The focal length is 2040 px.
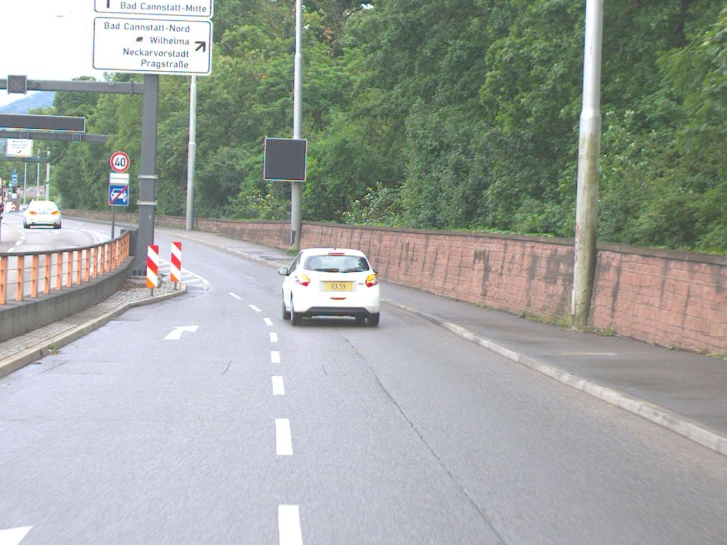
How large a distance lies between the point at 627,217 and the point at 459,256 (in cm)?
1278

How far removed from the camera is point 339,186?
259ft

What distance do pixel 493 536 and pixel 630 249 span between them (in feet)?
77.5

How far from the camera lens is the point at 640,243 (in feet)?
122

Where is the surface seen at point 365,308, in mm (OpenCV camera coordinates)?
(34, 655, 37644)

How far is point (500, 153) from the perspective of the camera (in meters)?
55.5

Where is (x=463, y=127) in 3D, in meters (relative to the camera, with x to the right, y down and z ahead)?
(2.84, -4.09, 58.14)

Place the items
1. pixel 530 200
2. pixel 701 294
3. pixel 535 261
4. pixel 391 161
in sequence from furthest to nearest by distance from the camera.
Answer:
pixel 391 161
pixel 530 200
pixel 535 261
pixel 701 294

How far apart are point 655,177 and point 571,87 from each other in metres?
8.02

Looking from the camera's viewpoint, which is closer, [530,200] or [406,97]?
[530,200]

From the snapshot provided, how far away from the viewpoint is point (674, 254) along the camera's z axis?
31.1m

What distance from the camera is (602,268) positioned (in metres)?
35.8

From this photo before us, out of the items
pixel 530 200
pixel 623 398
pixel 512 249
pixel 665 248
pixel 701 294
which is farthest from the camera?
pixel 530 200

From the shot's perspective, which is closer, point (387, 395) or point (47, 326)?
point (387, 395)

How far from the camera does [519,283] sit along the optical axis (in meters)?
43.8

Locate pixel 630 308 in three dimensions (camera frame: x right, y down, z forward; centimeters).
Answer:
(443, 60, 3383)

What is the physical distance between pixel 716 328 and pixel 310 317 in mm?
11566

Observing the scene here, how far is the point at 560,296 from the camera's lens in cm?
3978

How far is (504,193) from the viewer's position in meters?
50.7

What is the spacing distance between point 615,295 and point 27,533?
2528cm

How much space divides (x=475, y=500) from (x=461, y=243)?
1514 inches

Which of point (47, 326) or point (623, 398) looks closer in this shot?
point (623, 398)

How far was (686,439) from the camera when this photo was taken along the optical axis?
54.0 feet
